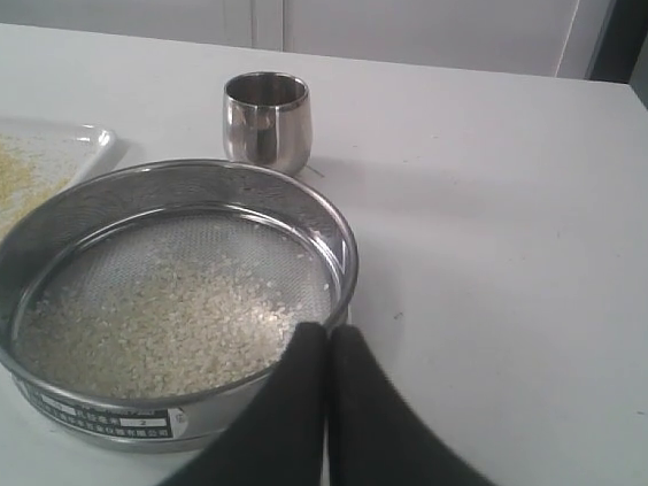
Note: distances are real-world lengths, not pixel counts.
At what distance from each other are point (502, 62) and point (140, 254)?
37.07 inches

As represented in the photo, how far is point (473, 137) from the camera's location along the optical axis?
57.6cm

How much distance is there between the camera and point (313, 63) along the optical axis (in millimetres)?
717

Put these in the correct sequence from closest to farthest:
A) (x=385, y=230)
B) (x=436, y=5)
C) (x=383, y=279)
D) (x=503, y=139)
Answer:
(x=383, y=279)
(x=385, y=230)
(x=503, y=139)
(x=436, y=5)

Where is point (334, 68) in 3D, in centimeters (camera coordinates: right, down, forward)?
(1.4, -22.0, 70.5)

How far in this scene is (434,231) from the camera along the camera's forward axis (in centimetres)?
44.8

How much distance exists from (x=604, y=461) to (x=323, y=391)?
269 mm

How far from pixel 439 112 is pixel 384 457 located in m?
0.585

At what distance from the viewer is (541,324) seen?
0.374 metres

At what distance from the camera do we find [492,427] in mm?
314

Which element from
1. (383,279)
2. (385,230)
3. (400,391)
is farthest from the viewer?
(385,230)

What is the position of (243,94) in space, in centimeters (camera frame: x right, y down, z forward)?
(-7.0, -12.8, 48.3)

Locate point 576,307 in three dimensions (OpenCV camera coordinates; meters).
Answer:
(0.171, 0.043, 0.389)

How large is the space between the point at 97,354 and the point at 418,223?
0.254 m

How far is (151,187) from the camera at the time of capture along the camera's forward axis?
0.427 metres

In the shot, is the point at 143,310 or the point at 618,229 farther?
the point at 618,229

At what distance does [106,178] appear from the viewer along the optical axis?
0.403 meters

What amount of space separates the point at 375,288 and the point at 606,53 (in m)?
0.920

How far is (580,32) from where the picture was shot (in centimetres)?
106.1

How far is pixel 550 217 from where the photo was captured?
469mm

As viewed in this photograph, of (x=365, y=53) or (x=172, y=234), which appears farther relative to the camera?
(x=365, y=53)

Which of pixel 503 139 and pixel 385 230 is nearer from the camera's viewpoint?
pixel 385 230

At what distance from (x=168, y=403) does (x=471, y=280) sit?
0.229m
